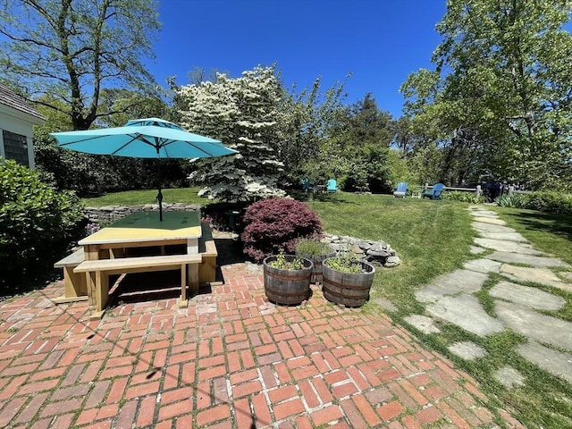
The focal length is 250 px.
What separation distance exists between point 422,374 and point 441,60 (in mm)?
20018

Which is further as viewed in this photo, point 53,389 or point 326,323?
point 326,323

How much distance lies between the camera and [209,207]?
24.8 feet

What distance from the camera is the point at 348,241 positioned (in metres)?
4.77

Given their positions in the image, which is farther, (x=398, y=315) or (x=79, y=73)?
(x=79, y=73)

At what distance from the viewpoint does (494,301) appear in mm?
3303

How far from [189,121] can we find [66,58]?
9500 millimetres

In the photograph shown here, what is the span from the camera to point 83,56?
38.6 ft

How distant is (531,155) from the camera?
8273 mm

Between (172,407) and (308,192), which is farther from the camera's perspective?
(308,192)

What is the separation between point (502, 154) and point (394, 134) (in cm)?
2027

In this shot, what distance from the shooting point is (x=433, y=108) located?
14.4 meters

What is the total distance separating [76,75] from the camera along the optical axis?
38.8 ft

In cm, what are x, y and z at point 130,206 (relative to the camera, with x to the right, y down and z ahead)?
(-480, -24, 782)

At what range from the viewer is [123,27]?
12.0m

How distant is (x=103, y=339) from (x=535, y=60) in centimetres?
1795

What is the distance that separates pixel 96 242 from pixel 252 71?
549 cm

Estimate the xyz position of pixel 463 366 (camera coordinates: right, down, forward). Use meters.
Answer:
(1.56, 1.34, 2.21)

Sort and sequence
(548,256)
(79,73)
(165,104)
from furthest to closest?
(165,104) → (79,73) → (548,256)

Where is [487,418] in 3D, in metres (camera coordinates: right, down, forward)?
(1.38, 1.40, 1.73)

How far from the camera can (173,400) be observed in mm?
1796

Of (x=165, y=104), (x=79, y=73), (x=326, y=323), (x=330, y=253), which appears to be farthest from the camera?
(x=165, y=104)

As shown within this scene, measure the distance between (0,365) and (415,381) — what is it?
11.1 feet
